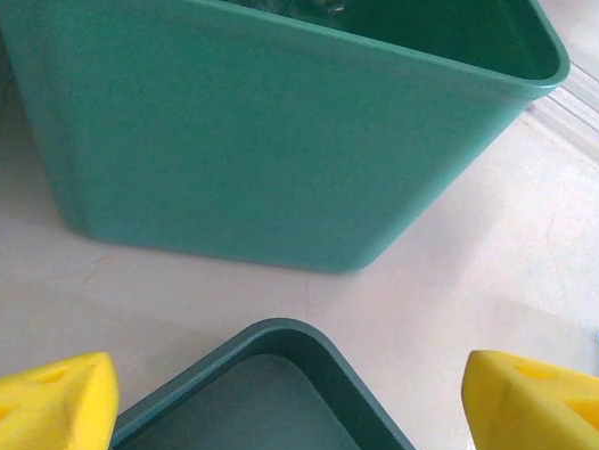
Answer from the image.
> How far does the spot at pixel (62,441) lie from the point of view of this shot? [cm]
Around 7.4 cm.
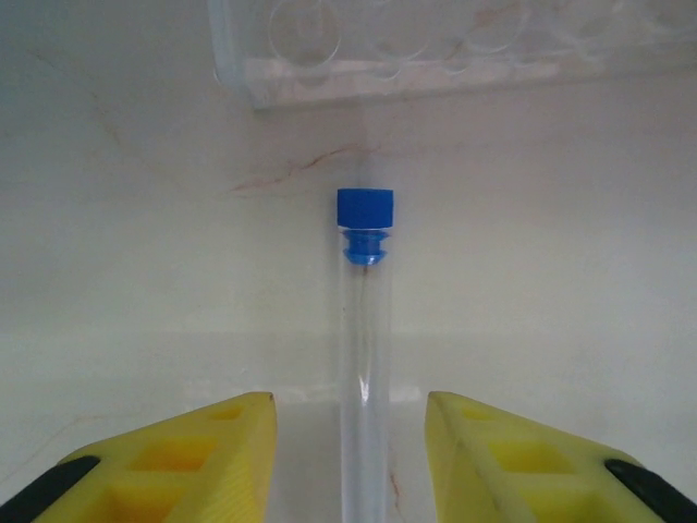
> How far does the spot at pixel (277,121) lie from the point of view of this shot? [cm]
Around 12.0 cm.
